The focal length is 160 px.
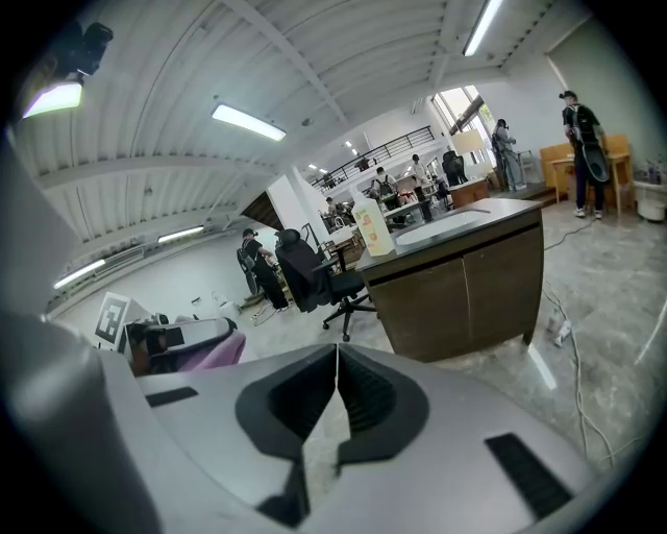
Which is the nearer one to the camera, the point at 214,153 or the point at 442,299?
the point at 442,299

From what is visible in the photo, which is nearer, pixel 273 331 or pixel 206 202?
pixel 273 331

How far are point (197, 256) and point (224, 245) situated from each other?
1054mm

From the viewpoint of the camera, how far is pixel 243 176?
2.995 m

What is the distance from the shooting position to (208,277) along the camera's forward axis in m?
4.240

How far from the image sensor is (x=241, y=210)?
13.298 feet

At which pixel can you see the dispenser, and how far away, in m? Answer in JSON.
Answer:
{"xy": [374, 231], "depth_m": 0.602}

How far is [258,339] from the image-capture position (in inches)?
89.62

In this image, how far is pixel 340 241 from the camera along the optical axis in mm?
2821

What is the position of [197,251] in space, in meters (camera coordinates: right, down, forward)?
(-4.451, -0.511, 4.041)

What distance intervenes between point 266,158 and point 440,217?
11.631 feet

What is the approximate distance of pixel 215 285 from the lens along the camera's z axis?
4.375 m

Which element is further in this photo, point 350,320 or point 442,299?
point 350,320

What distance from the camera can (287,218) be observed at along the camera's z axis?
400.3cm

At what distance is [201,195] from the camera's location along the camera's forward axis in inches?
103.71

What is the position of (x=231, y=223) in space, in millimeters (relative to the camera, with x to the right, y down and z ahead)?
(-3895, -1637, 5088)

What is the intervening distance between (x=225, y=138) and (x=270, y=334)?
3.140m

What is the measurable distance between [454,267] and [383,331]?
969 millimetres
